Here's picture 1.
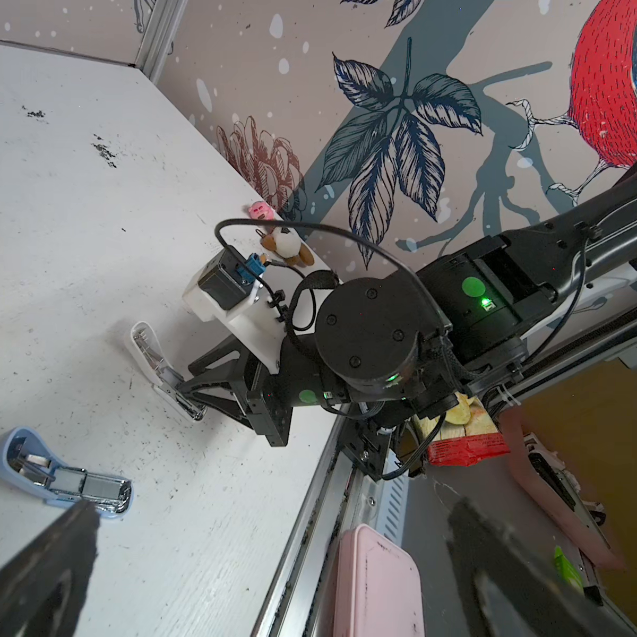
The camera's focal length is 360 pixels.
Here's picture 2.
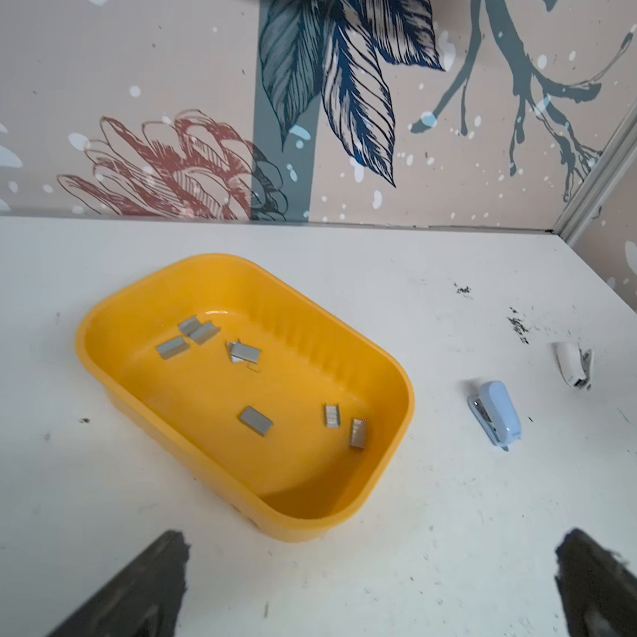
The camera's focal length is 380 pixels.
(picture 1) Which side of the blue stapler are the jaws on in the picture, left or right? right
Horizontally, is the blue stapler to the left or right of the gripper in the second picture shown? right
